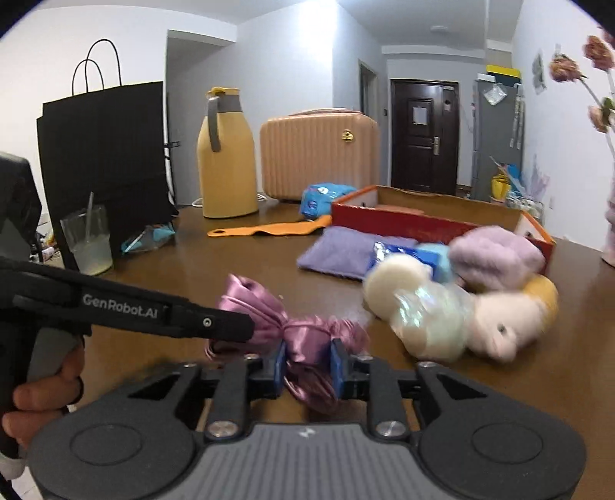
> From the camera, how far is the cup located at column 89, row 240?
0.34 m
> From the camera, how far is the yellow jug located at column 227, row 154?
0.57 m
> From the camera, how far is the pink case located at column 318, row 154?
0.65 m
> From the camera, how far is the black bag located at column 104, row 162?
0.38 m
> From the camera, how far is pixel column 173, row 125?
3.63 m
> From the camera, how far is pixel column 539, row 150?
1.57 m
